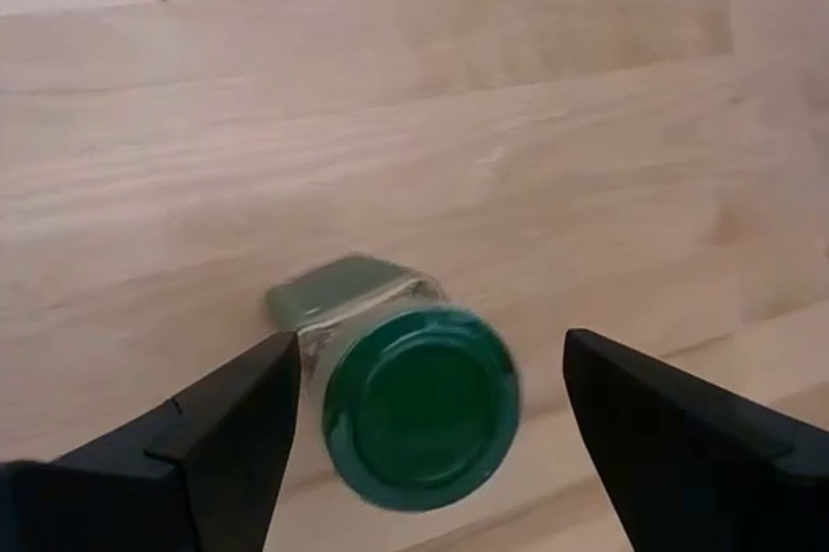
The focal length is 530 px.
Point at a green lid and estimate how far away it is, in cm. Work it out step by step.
Position in the image: (422, 405)
Edges: (420, 304), (420, 510)
Apparent size = 510 - 304 = 206 px
True size ≈ 4.3 cm
Distance from the camera = focal length * true size / apparent size = 530 * 4.3 / 206 = 11.1 cm
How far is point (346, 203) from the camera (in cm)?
20.7
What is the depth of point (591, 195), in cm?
24.0
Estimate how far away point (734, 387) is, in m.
0.276
